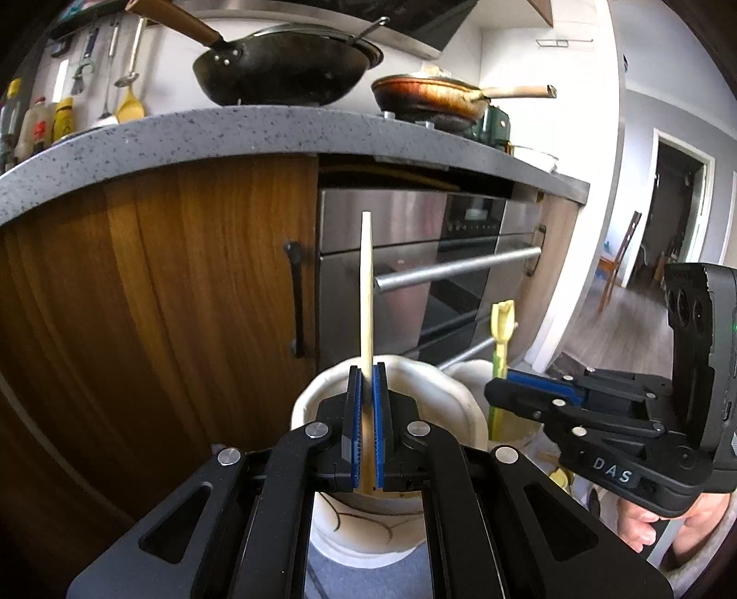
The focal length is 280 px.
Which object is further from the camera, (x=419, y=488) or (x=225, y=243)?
(x=225, y=243)

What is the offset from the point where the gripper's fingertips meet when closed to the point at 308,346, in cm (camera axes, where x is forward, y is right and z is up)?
(23.6, -8.0, -2.0)

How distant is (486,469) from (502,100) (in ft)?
4.52

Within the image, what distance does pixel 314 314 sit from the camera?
0.35 metres

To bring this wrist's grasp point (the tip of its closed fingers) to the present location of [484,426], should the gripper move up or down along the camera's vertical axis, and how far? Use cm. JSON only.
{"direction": "down", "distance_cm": 1.9}

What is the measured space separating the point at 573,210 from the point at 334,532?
1.10 metres

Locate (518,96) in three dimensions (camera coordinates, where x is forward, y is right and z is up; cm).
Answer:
(41.3, 31.4, 43.5)

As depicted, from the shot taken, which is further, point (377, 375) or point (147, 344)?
point (147, 344)

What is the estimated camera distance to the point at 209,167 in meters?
0.20

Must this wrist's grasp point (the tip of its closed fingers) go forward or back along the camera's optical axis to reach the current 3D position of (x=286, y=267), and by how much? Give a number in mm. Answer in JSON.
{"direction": "forward", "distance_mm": 168}

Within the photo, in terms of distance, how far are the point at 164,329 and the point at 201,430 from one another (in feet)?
0.57

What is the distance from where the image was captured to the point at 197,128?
158 mm

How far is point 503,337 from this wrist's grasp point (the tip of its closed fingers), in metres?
0.09

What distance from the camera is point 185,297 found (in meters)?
0.24

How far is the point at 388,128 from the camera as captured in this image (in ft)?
0.83

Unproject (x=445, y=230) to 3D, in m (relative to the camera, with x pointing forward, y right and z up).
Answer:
(0.421, 0.120, 0.115)

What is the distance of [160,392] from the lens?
0.861 ft

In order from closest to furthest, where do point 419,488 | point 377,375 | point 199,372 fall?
1. point 419,488
2. point 377,375
3. point 199,372

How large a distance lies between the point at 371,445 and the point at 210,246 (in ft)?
0.75

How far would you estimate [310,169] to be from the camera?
26.0 cm

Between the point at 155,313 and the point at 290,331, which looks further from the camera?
the point at 290,331

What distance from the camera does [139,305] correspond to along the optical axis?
213 millimetres

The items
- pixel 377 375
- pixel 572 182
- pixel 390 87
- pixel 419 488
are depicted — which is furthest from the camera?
pixel 572 182

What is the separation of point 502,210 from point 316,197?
1.291ft

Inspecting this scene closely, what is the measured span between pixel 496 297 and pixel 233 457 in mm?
680

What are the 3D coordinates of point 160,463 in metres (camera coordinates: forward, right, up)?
(0.298, -0.321, -0.246)

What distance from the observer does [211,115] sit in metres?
0.16
